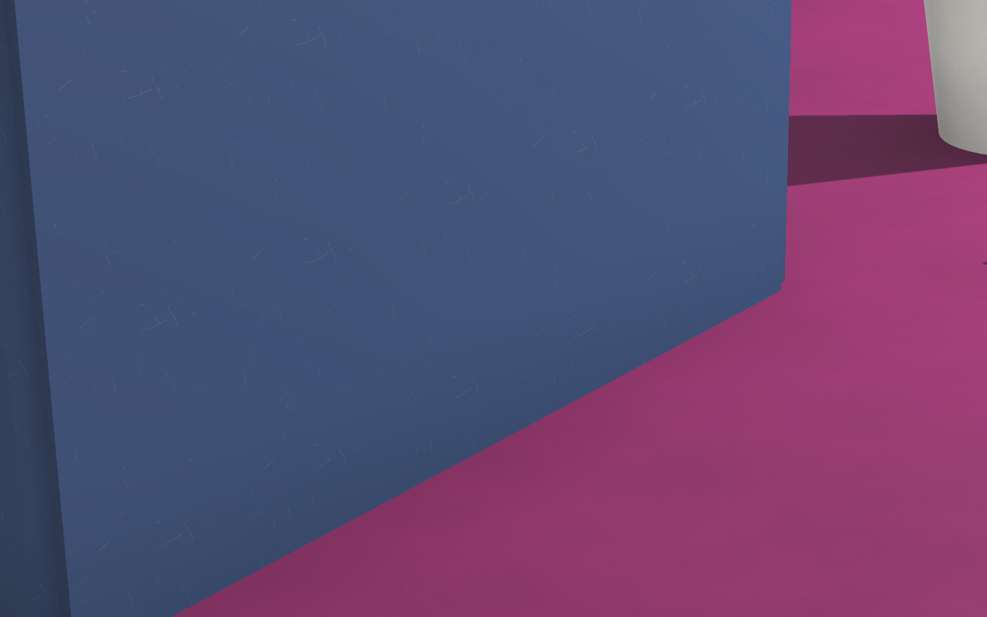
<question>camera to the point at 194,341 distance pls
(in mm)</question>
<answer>~541 mm</answer>
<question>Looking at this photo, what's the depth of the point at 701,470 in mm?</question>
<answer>~622 mm</answer>
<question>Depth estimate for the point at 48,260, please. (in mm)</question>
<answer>~501 mm</answer>
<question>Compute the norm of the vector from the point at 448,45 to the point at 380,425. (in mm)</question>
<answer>~94 mm</answer>
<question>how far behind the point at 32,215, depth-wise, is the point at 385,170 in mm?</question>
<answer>~85 mm</answer>
